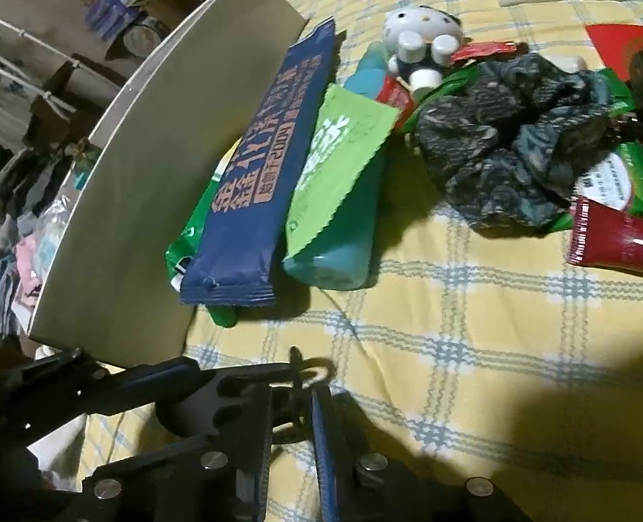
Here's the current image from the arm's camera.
camera to the spot at [235, 279] distance pls
Round it.
15 cm
I'd like the distance from the camera to the spot at [170, 489]. Round it.
6 cm
The spot at [436, 212] nearer to the lens than the spot at [265, 88]?
yes
Give me the difference in range between the spot at [285, 327] and the spot at [490, 240], the first being farther. Round it.
4 cm
What distance separates the spot at [31, 407] from the spot at [170, 489]? Round it.
11 cm
If you measured straight from the spot at [436, 212] to the spot at [235, 279] with a ruler, what would you get? Round it.
9 cm
Tell me the distance from the viewpoint to the spot at [31, 407]. Round it.
11 cm
